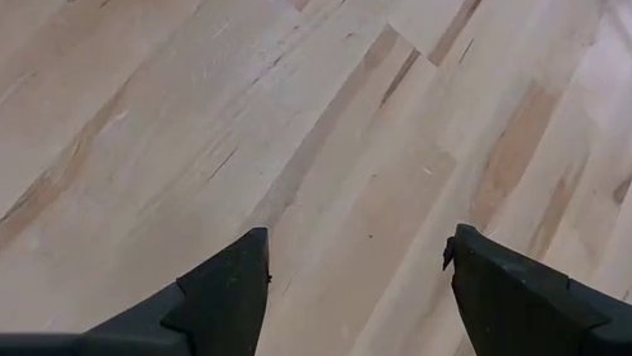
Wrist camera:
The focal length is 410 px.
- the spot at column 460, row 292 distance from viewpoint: 4 in
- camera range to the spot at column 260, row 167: 8 in
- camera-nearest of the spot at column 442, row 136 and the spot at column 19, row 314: the spot at column 19, row 314
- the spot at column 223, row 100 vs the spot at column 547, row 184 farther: the spot at column 547, row 184
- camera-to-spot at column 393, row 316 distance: 9 in
